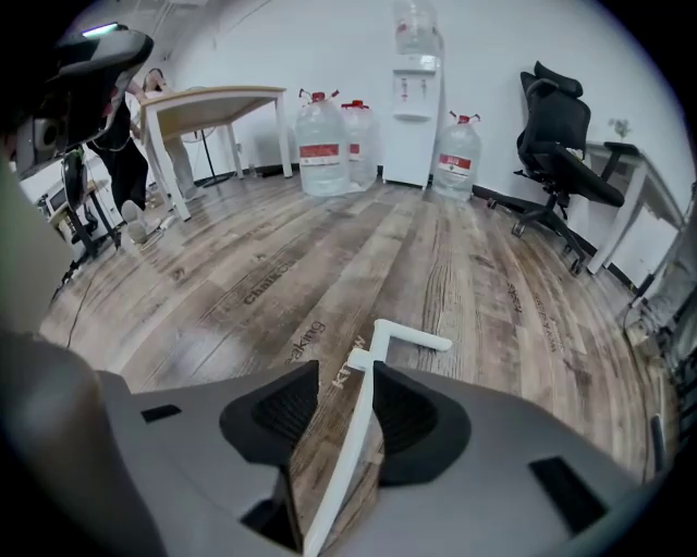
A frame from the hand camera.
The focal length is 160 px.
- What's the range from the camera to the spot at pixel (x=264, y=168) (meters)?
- Around 1.602 meters.
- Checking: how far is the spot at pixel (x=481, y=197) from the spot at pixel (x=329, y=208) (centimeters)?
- Around 117.2 centimeters.
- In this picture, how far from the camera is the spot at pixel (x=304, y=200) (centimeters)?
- Around 72.8 centimeters.
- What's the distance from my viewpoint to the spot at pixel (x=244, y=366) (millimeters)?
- Around 211 millimeters.
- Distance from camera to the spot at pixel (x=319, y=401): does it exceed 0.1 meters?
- Yep.
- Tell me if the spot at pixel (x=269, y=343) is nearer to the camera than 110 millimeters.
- Nope.
